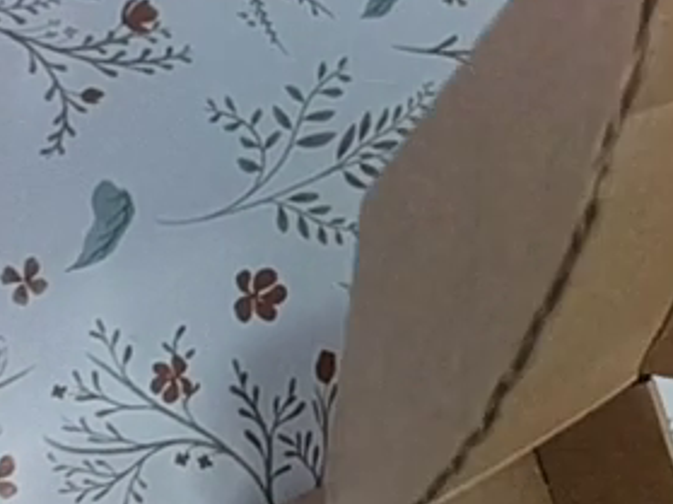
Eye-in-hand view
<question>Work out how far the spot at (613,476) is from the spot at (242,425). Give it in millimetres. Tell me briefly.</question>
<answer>~111 mm</answer>
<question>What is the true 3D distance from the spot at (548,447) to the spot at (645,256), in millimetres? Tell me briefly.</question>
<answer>Around 103 mm, point to point.</answer>
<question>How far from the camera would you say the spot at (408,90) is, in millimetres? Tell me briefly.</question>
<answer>Its depth is about 273 mm.</answer>
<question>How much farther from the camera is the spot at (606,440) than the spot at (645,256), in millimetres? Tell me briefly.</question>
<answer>It's 63 mm deeper.</answer>
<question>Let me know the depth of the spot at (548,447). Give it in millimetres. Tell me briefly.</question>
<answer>250 mm from the camera.</answer>
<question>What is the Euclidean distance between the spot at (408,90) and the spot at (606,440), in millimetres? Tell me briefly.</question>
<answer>They're about 131 mm apart.</answer>
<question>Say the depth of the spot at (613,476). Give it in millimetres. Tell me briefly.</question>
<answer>About 231 mm.</answer>
